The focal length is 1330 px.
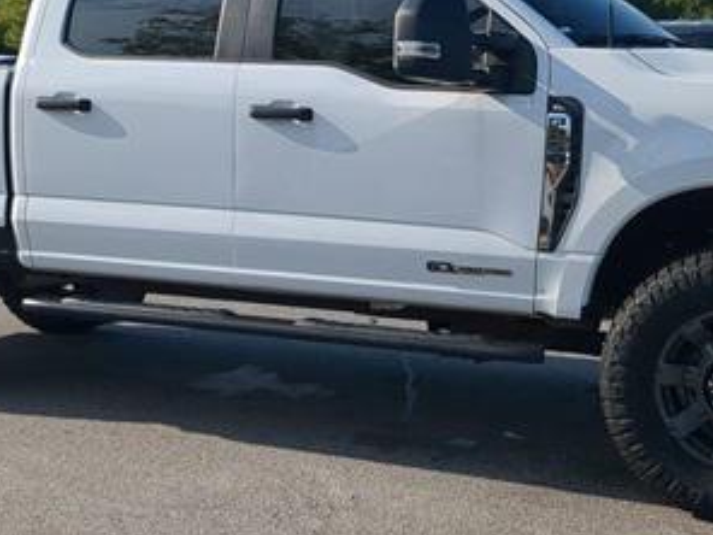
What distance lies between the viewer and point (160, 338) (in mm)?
7632

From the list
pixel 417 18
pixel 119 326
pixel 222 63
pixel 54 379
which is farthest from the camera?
pixel 119 326

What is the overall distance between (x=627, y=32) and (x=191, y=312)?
208 centimetres

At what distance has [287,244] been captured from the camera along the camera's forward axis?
516 centimetres

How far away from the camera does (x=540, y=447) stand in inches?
215

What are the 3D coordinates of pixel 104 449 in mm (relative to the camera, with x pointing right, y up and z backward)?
(-1007, -722, -5390)

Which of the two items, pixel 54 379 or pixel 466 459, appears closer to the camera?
pixel 466 459

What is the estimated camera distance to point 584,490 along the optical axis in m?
4.93

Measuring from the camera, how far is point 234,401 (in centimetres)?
617

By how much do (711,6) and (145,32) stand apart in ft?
127

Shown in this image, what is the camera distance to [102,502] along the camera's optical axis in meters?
4.73

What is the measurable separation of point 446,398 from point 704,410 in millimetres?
1817

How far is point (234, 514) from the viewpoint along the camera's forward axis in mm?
4629

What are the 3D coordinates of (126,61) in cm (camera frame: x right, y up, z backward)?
(-96, 86, -548)

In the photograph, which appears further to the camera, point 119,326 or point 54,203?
point 119,326

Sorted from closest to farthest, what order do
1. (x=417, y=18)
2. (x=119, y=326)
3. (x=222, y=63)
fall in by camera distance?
(x=417, y=18), (x=222, y=63), (x=119, y=326)

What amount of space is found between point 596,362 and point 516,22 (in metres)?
2.71

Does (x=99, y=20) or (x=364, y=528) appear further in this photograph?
(x=99, y=20)

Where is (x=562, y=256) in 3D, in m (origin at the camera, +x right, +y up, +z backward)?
(0.73, 0.04, -4.71)

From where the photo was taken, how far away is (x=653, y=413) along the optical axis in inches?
182

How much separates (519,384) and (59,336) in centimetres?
267

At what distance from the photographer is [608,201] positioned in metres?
4.61

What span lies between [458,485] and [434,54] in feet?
5.26
